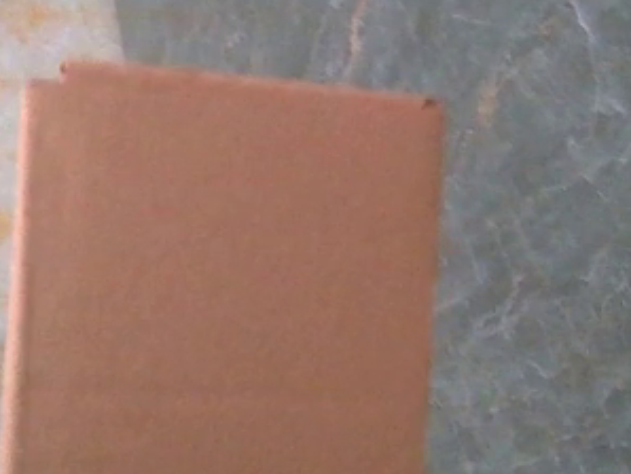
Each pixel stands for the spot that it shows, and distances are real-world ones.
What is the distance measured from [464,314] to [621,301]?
0.309 ft

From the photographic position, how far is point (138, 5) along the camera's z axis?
0.78 metres

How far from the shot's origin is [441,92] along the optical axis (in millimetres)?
370

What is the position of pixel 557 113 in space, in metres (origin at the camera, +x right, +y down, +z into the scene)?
(0.089, -0.045, 0.306)

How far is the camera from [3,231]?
80.5 cm

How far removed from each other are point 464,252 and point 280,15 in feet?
0.72

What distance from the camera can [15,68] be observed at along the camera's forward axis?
836mm

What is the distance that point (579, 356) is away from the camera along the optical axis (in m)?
0.31

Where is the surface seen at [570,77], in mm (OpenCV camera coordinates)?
(92, -57, 299)

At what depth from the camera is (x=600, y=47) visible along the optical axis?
285mm

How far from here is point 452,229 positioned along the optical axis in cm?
37.4

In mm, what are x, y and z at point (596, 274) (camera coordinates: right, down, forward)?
(101, 14, 298)

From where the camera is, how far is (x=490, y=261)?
0.35m

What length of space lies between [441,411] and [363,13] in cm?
20.2

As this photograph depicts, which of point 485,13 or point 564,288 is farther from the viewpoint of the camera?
point 485,13

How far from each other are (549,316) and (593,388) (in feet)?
0.11

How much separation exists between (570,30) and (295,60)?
229mm

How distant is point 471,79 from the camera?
1.148 ft

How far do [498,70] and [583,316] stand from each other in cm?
10.3
